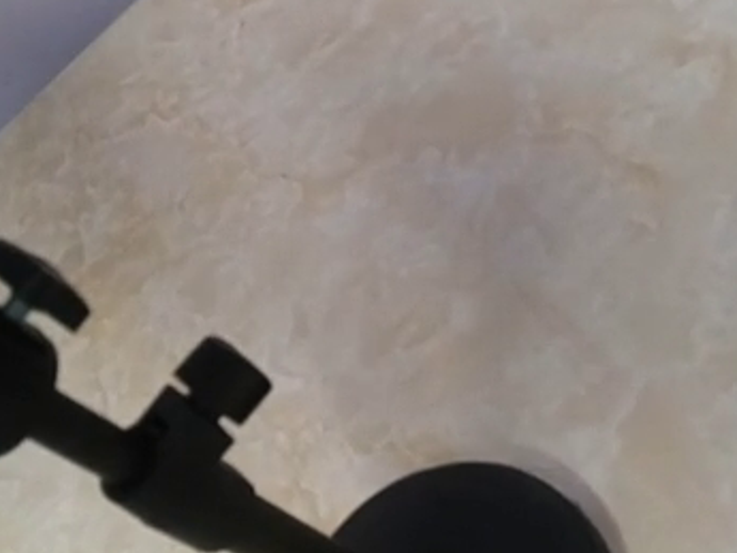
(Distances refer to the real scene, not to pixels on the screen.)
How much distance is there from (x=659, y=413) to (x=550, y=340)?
53 millimetres

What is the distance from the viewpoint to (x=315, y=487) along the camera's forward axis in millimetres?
401

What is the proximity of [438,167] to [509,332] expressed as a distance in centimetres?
9.5

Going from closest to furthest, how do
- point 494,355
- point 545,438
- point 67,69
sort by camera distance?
1. point 545,438
2. point 494,355
3. point 67,69

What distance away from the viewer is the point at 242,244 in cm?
50.1

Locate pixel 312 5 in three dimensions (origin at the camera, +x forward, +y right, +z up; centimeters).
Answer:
(57.8, -3.0, 14.7)

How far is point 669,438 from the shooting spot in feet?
1.097

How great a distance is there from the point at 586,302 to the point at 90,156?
0.346 meters

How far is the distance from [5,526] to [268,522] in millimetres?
283

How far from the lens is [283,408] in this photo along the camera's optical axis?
0.431 m

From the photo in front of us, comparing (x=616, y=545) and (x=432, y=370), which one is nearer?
(x=616, y=545)

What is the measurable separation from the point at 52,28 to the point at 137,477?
0.581m

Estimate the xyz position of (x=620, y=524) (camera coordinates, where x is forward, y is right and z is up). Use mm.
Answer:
(328, 77, -77)

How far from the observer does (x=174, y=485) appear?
221 millimetres

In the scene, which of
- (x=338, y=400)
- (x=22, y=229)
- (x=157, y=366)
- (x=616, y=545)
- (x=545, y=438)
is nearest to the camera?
(x=616, y=545)

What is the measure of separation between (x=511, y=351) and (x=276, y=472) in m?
0.103

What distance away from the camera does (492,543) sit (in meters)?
0.336

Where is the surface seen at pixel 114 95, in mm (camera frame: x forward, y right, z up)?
(645, -154, 109)

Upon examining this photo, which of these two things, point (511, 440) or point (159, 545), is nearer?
point (511, 440)

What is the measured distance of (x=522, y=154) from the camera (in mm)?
434

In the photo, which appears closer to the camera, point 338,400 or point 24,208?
point 338,400

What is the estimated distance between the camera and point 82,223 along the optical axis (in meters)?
0.588

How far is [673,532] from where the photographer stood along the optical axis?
0.317m
